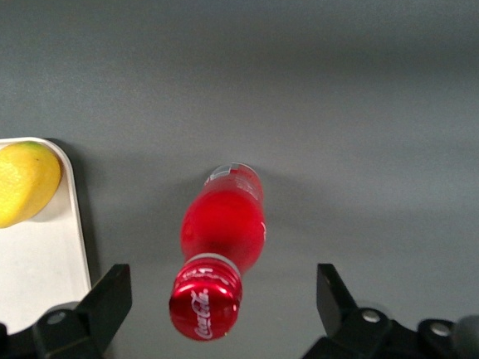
Prompt: In a horizontally flipped copy of this photo, which side of the coke bottle at (x=222, y=228) would the yellow fruit at (x=17, y=181) be on: right or left? Format: JSON
Response: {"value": "right"}

Prompt: From the camera's view, to catch the yellow fruit at (x=17, y=181) before it topples sideways into the coke bottle at (x=222, y=228), put the support on its left or right side? Format: JSON
Response: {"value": "right"}

Prompt: If this photo were cut into a left photo and a right photo, which one, right or left, would the tray at (x=29, y=265) mostly fit into? Format: JSON
Response: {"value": "left"}

Prompt: Which half of the picture (left or right) would you mask so that the part of the tray at (x=29, y=265) stays visible? Format: JSON
Response: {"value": "right"}

Prompt: Suppose a depth sensor's output is colored so far things are bright and near things are dark. Which of the yellow fruit at (x=17, y=181) or the coke bottle at (x=222, y=228) shows up darker? Format: JSON
Response: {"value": "the coke bottle"}

